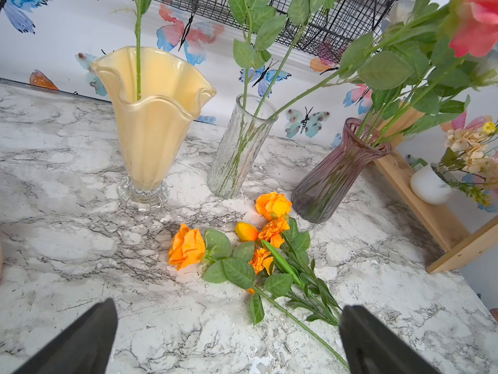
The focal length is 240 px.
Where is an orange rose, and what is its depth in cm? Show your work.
Location: (186, 252)
Edge pixels: (172, 243), (203, 255)
Apparent span = sqrt((203 - 172)^2 + (255 - 243)^2) = 33 px
Actual span ≈ 5.1 cm
Distance from the camera = focal length * actual span / apparent span = 240 * 5.1 / 33 = 37.1 cm
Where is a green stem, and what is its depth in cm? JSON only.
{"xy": [258, 290], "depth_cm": 38.8}
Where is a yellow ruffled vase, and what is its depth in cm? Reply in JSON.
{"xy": [155, 118], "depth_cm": 28.8}
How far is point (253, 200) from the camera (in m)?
0.538
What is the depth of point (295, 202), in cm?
53.8
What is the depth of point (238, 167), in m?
0.459
